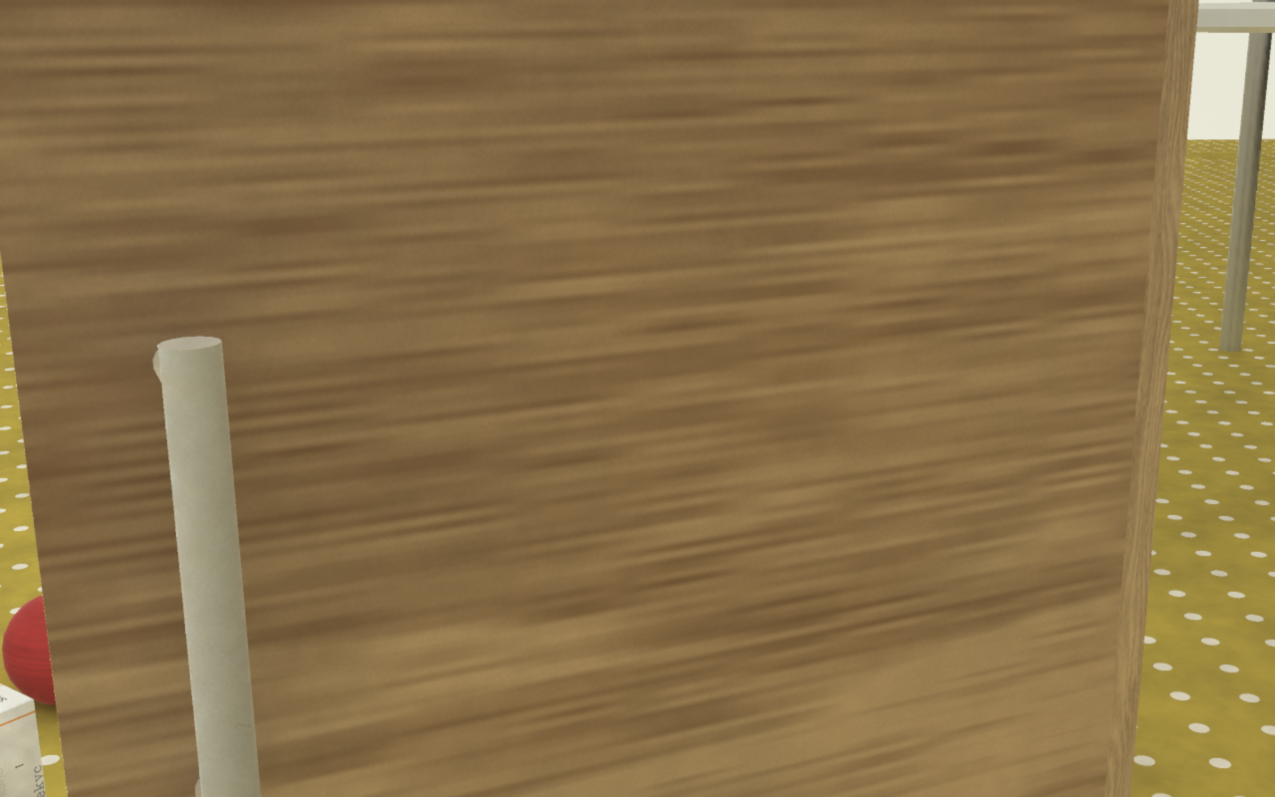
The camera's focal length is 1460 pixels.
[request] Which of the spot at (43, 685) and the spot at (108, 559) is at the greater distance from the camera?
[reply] Of the spot at (43, 685) and the spot at (108, 559), the more remote from the camera is the spot at (43, 685).
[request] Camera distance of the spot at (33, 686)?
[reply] The camera sees the spot at (33, 686) at a depth of 98.2 cm.
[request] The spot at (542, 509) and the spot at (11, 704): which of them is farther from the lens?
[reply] Given the spot at (542, 509) and the spot at (11, 704), the farther one from the lens is the spot at (11, 704).
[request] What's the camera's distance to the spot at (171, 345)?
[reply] The distance between the lens and the spot at (171, 345) is 26.0 cm.
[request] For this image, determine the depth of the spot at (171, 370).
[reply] Along the camera's viewing axis, the spot at (171, 370) is 25.8 cm out.
